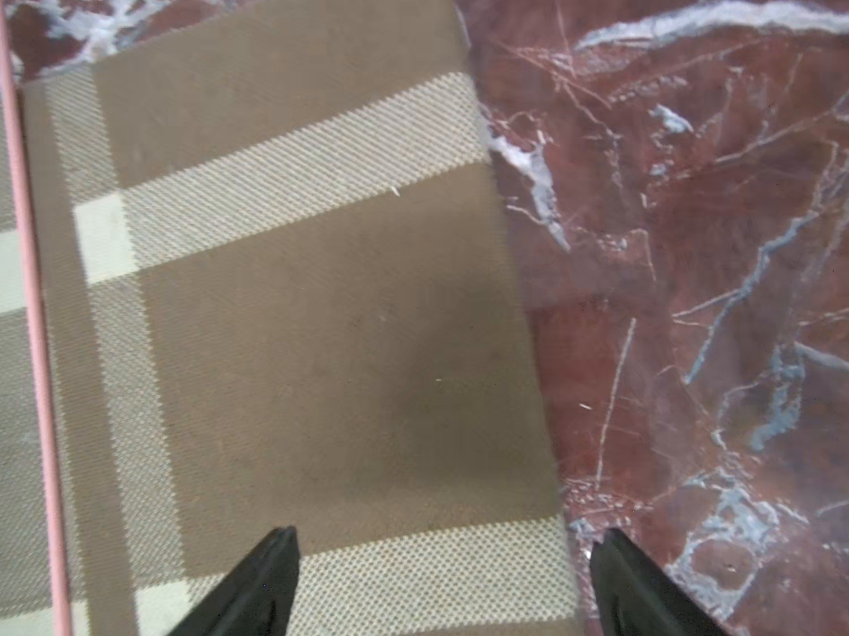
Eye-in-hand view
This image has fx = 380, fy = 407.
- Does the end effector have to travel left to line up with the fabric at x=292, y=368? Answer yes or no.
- yes
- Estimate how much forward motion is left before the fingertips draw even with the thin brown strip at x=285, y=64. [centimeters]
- Along the tool axis, the thin brown strip at x=285, y=64 sits beyond the tool tip by 12.0 centimeters.
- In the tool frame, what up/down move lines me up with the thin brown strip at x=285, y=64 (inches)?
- The TCP, moving up or down in the tool frame to center on the thin brown strip at x=285, y=64, needs to go 4.3 inches up.
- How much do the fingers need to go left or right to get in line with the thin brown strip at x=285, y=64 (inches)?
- The lateral shift required before the jaws line up with the thin brown strip at x=285, y=64 is 2.6 inches to the left.
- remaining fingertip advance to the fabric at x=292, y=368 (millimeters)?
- Along the gripper's pointing direction, the fabric at x=292, y=368 lies ahead of the fingertips by 65 millimeters.
